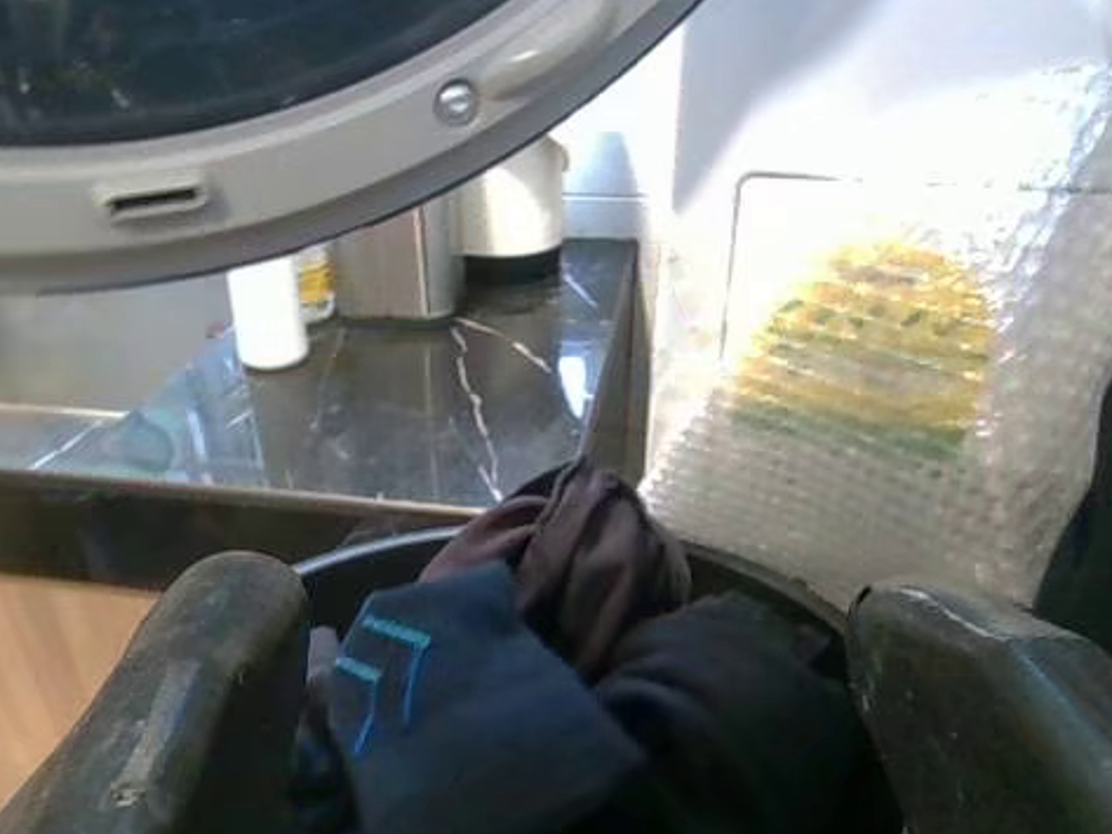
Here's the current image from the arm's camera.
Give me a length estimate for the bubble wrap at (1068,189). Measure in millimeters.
I'd put the bubble wrap at (1068,189) at 187 mm.

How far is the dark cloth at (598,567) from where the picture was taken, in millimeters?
Its depth is about 340 mm.

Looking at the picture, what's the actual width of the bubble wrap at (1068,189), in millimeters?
I'd put it at 132 mm.

